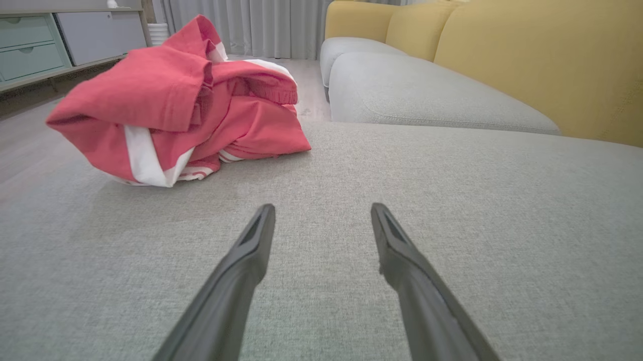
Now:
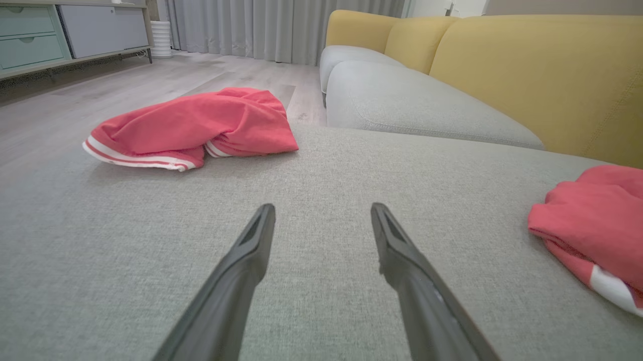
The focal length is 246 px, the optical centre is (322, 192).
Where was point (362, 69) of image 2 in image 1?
[365, 60]
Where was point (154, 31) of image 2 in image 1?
[152, 34]
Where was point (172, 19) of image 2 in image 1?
[168, 20]
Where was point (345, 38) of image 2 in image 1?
[344, 29]
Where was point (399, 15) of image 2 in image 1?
[398, 2]
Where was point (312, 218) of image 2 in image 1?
[333, 224]
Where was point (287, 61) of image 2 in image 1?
[286, 56]
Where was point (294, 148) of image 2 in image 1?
[306, 148]
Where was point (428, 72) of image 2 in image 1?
[432, 59]
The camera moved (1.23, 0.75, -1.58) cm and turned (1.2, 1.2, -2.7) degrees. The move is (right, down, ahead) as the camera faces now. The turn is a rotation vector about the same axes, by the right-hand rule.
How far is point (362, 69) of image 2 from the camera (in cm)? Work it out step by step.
Same point in image 1: (365, 60)
Lens distortion: small
Without the rotation = (365, 60) rotated by (-1.2, -1.2, 2.7) degrees = (365, 69)
Shift in x = 365 − 362 = 3 px, too small to triangulate
Depth ≈ 114.2 cm
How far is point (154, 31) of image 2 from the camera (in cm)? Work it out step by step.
Same point in image 1: (152, 34)
Lens distortion: too large to triangulate
Depth ≈ 246.3 cm
